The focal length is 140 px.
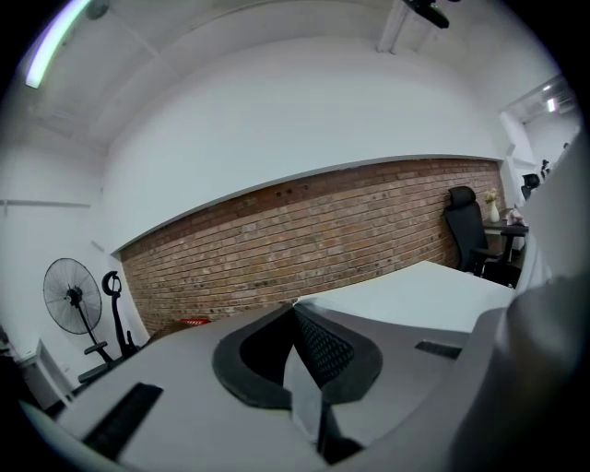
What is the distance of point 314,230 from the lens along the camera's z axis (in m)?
0.927

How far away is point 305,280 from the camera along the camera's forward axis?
95.3 cm

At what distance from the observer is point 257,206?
3.100 ft

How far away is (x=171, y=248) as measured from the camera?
1.027m

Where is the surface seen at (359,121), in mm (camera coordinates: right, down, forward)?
(455, -781, 717)

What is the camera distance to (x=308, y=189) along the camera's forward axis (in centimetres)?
91.2

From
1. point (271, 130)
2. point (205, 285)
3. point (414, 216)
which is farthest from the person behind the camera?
point (205, 285)

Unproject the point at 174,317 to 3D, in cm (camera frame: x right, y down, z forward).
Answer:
(-125.8, 86.4, 108.9)

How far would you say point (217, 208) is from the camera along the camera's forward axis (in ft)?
3.176

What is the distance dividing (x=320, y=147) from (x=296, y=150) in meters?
0.149

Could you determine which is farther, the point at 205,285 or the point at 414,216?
the point at 205,285

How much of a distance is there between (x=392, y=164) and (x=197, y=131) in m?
1.509

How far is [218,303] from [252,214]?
0.800 metres

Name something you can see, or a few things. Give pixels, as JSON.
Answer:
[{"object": "floor fan", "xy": [72, 296]}]

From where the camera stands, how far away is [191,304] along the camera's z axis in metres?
1.051

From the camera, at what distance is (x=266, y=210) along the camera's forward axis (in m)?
0.942

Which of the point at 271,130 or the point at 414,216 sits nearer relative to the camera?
the point at 271,130

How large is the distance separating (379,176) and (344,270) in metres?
0.732
